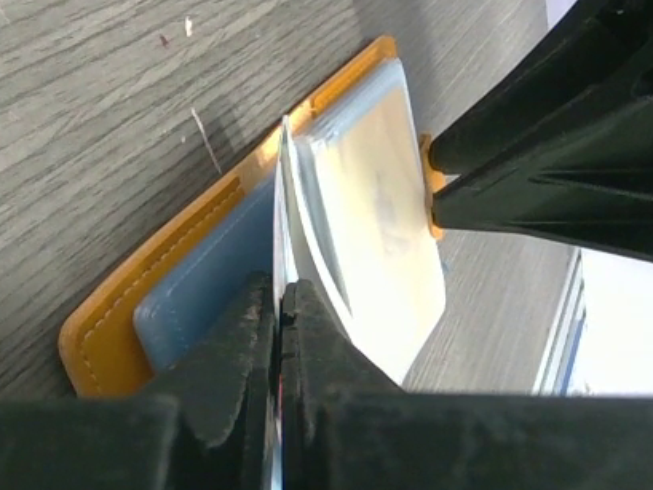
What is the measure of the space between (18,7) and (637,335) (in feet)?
2.001

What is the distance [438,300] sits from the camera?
9.62 inches

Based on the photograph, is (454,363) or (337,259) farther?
(454,363)

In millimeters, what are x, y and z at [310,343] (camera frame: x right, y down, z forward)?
(-3, 14, 103)

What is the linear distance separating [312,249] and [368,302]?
3.5 centimetres

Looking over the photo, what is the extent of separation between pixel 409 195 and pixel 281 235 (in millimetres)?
67

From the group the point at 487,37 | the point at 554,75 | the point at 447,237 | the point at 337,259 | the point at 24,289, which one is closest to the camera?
the point at 24,289

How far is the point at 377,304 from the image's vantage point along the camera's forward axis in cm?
20.4

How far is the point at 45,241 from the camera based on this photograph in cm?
11.3

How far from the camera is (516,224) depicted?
0.755 ft

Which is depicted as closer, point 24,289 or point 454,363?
point 24,289

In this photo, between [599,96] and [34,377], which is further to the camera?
[599,96]

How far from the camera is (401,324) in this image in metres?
0.218

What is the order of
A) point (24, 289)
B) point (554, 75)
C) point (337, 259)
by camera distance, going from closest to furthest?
1. point (24, 289)
2. point (337, 259)
3. point (554, 75)

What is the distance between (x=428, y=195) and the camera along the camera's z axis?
0.238 m

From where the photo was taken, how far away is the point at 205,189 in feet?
0.496

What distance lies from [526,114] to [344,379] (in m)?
0.167

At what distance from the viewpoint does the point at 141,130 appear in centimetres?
13.3

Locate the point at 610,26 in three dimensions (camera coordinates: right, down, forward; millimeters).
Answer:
(87, -67, 214)

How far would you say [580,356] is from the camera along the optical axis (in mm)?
587

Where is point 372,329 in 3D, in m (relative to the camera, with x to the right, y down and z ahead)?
(0.013, 0.024, 0.202)

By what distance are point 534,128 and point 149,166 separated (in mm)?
125
